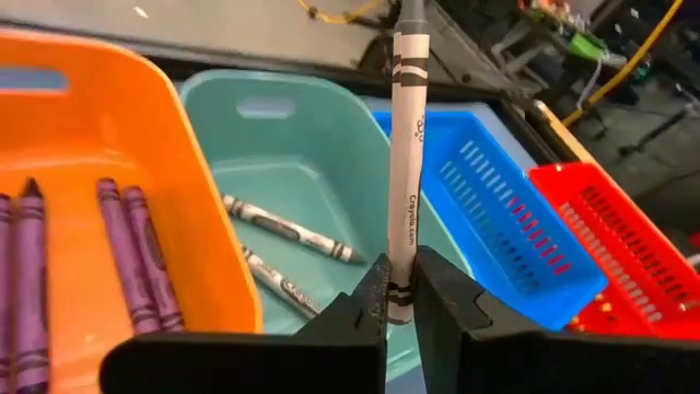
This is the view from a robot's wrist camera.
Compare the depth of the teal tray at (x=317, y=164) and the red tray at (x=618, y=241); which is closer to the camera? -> The teal tray.
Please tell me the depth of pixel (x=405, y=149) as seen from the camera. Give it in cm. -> About 9.1 cm.
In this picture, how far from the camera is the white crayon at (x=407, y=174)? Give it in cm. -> About 9.3 cm.
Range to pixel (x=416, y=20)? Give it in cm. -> About 8.3 cm.
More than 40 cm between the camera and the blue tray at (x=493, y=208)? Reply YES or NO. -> NO.
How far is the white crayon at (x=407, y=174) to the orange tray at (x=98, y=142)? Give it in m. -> About 0.165 m.
